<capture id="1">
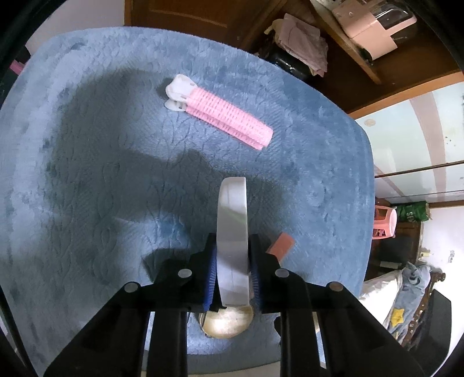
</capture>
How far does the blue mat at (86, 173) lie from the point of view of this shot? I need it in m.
Around 0.113 metres.

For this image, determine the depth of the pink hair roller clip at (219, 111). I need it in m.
Around 0.139 metres.

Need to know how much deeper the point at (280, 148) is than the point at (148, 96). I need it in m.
Around 0.048 metres.

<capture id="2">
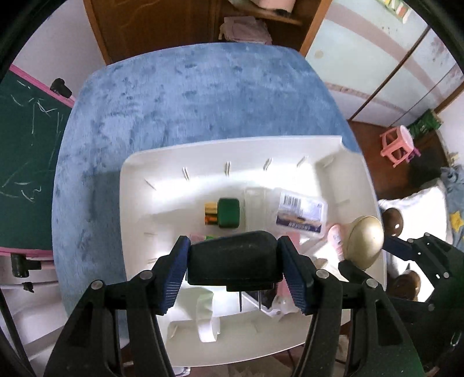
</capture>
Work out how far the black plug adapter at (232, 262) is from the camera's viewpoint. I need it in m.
Around 0.096 metres.

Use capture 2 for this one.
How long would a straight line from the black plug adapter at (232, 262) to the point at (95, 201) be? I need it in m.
Around 0.261 metres.

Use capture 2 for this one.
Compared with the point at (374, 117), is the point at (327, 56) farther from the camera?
No.

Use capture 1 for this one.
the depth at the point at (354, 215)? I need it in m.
Around 0.231 metres.

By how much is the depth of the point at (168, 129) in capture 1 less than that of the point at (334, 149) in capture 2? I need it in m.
0.092 metres.

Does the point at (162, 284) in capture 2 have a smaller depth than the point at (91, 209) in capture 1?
Yes.

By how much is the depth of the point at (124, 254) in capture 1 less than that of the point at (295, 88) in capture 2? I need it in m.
0.211 metres.

